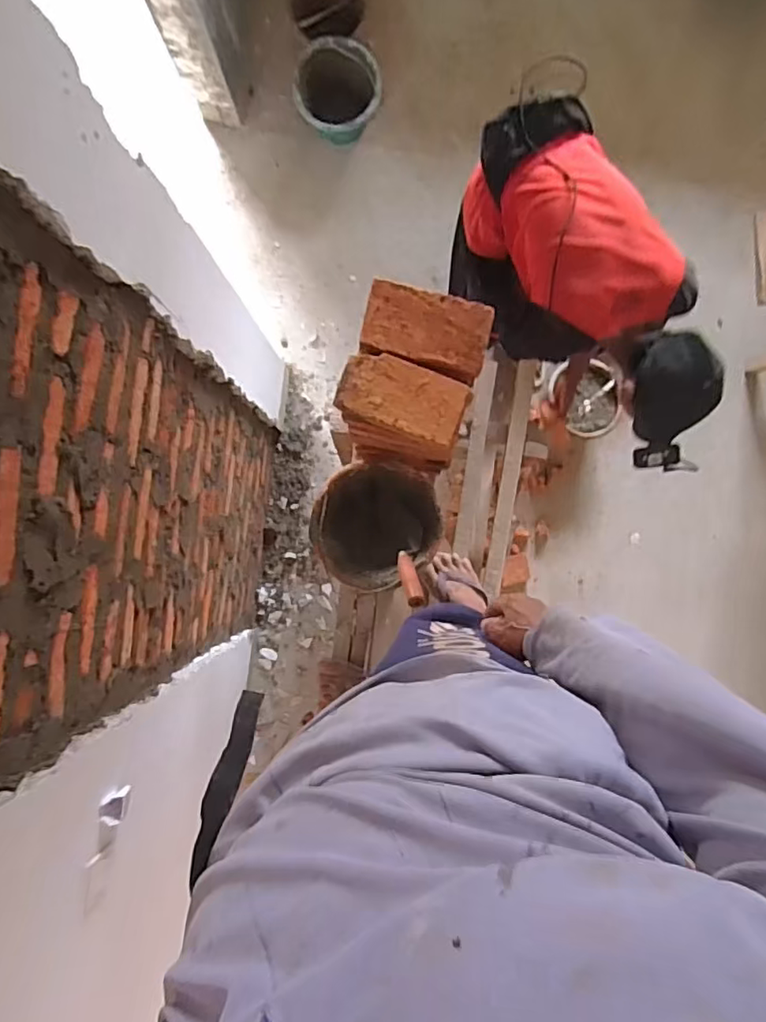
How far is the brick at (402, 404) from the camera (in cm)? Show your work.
Endpoints: (336, 391), (459, 430)
Physical size ~ 19.6 cm
Size in pixels = sqrt((459 - 336)**2 + (430 - 391)**2) = 129 px
Focal length ~ 580 px
Distance = focal length * physical size / size in pixels = 580 * 19.6 / 129 = 88.1 cm
